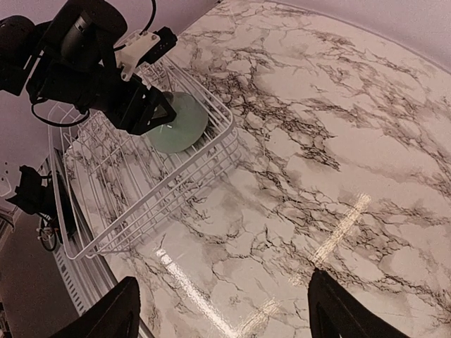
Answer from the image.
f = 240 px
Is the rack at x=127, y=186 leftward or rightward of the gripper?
left
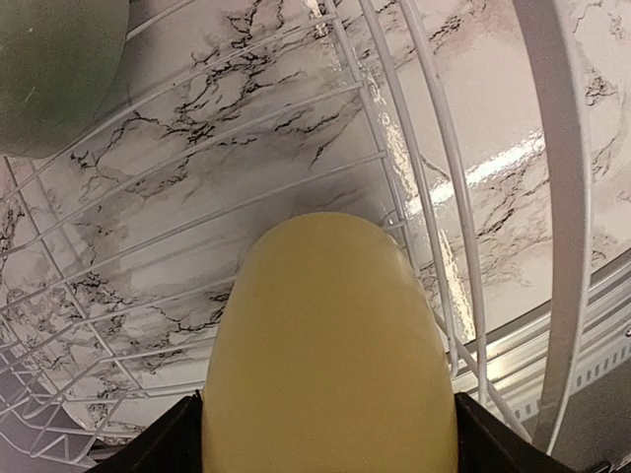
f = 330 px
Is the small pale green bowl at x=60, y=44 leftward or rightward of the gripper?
left
